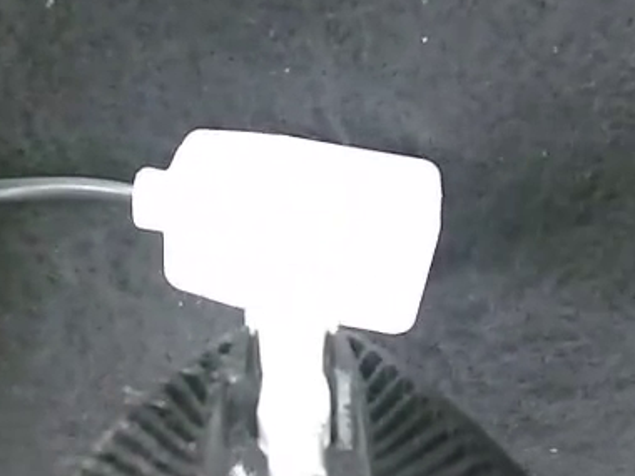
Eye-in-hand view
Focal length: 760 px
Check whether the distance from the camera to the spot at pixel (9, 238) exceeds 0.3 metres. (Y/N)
N

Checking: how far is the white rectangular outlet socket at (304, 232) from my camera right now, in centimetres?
about 13.5 centimetres

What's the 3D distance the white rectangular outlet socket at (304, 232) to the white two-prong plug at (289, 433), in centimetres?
about 3.5 centimetres

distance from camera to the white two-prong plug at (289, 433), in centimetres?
about 12.2 centimetres

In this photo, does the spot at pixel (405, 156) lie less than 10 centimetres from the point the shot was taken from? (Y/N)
N

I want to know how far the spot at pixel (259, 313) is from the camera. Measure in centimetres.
about 13.5 centimetres

